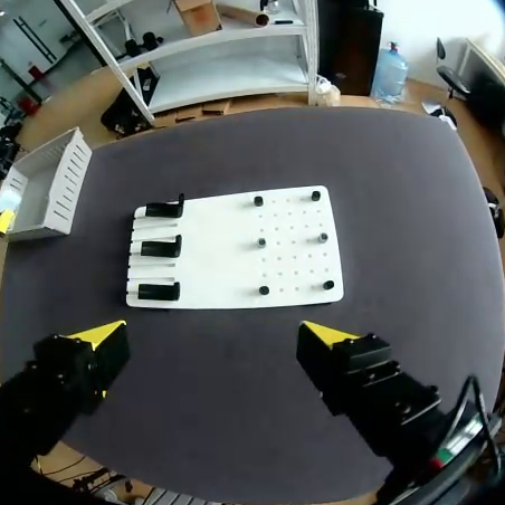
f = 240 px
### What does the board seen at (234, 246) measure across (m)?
0.159

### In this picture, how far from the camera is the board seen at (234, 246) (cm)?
31.1

